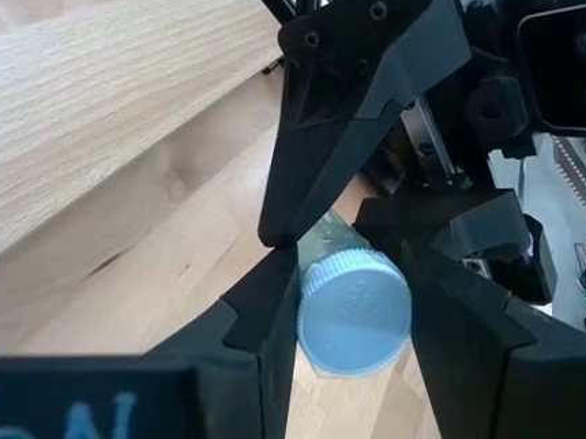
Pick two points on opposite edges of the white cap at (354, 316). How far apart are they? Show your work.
Physical size ≈ 2.8 cm
Opposite edges: (354, 250), (354, 375)
Size in pixels = 375 − 250 = 125 px
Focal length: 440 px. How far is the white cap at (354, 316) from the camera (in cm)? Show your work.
Depth = focal length × physical size / size in pixels = 440 × 2.8 / 125 = 9.9 cm
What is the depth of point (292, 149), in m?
0.122
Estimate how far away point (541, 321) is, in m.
0.067
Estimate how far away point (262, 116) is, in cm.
42.5
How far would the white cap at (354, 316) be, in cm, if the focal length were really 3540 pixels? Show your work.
Depth = focal length × physical size / size in pixels = 3540 × 2.8 / 125 = 79.3 cm
